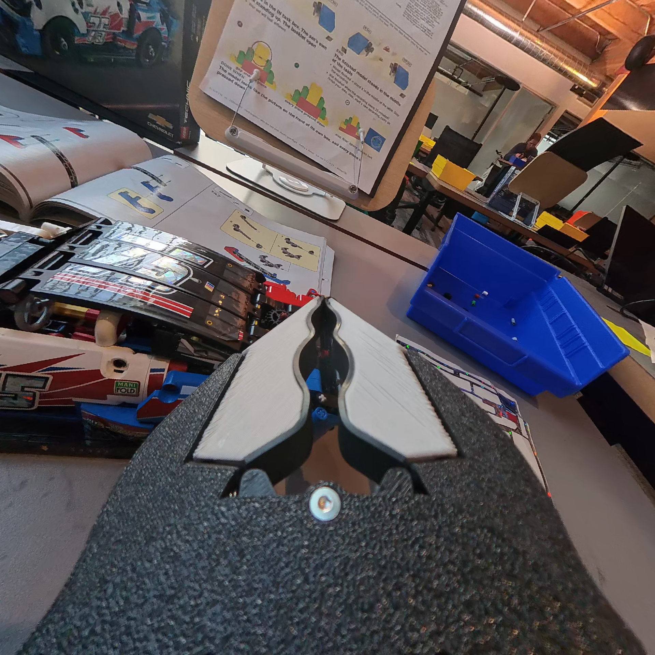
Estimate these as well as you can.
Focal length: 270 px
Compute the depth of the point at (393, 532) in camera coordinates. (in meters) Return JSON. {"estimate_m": 0.048}
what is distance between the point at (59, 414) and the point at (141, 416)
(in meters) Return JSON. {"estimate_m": 0.043}
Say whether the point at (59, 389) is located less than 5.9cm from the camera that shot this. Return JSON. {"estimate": false}
